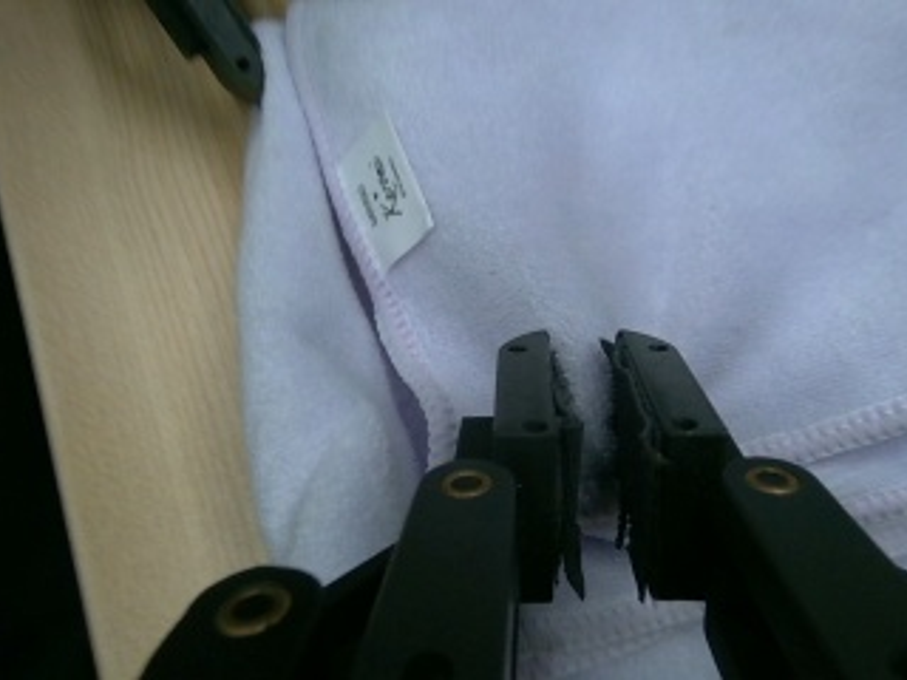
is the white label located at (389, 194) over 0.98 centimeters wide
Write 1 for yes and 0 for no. 1
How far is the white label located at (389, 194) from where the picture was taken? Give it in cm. 16.7
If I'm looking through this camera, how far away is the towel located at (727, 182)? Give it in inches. 7.4
